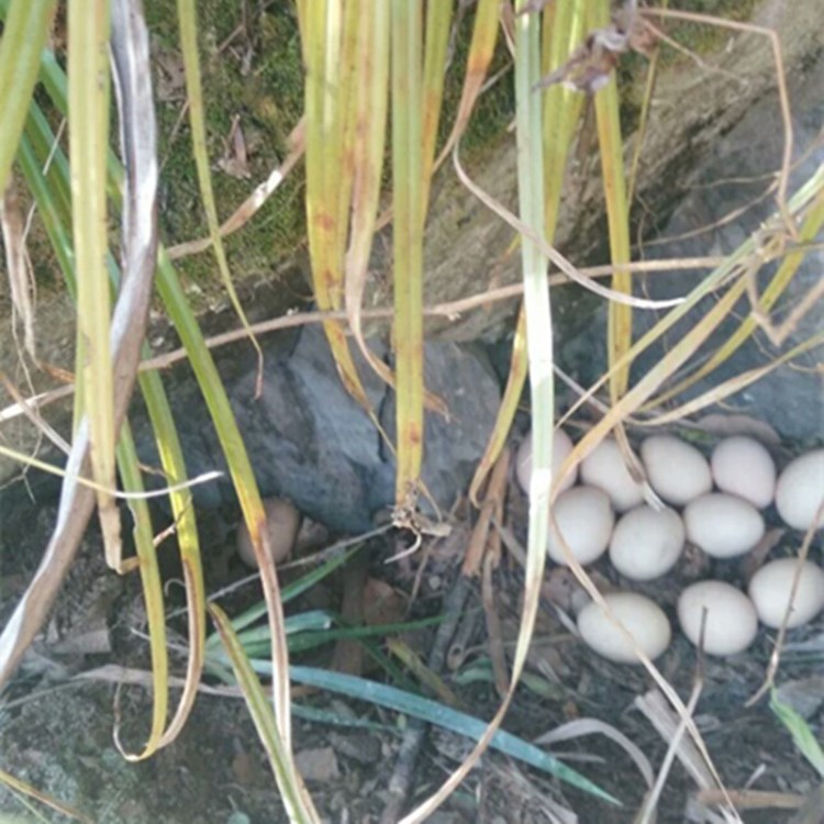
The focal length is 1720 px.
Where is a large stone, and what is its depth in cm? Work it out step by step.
Position in the image: (336, 429)
Endpoints: (138, 435), (491, 422)
Apparent size = sqrt((491 - 138)^2 + (435 - 422)^2) = 353 px
Physical size: about 22.4 cm
Distance = focal length * physical size / apparent size = 1720 * 22.4 / 353 = 109.1 cm
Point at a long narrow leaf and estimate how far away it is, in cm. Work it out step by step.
Position in the image: (443, 721)
Endpoints: (293, 666), (616, 802)
Apparent size = sqrt((616 - 293)^2 + (802 - 666)^2) = 350 px
Physical size: about 19.7 cm
Distance = focal length * physical size / apparent size = 1720 * 19.7 / 350 = 96.8 cm
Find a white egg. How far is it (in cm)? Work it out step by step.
Position in the image: (632, 621)
Endpoints: (578, 624), (671, 632)
Apparent size = sqrt((671 - 578)^2 + (632 - 624)^2) = 93 px
Physical size: about 5.7 cm
Distance = focal length * physical size / apparent size = 1720 * 5.7 / 93 = 105.4 cm
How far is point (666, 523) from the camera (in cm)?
107.1
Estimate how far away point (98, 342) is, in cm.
65.0
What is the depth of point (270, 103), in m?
0.83
